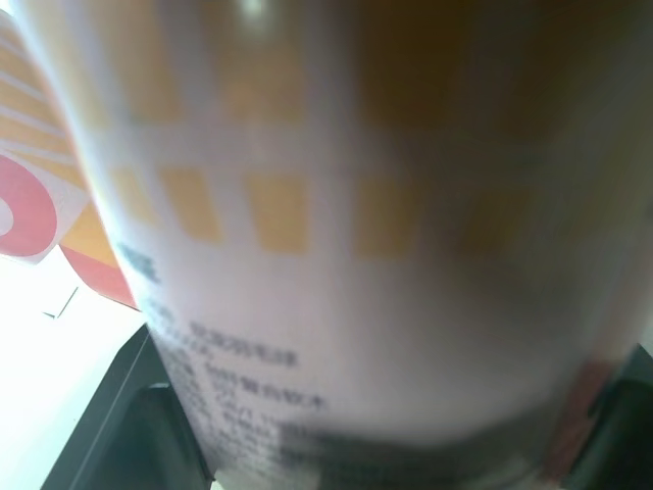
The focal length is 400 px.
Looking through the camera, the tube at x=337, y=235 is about 0.045 metres away.
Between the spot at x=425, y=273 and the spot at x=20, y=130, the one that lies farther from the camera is the spot at x=20, y=130.
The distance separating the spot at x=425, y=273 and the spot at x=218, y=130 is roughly 0.028 metres.
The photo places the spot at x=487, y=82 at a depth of 0.038 metres.
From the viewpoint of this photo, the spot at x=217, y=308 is 0.053 metres away.
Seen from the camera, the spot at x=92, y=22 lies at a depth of 0.041 metres.
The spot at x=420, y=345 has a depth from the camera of 0.051 metres.
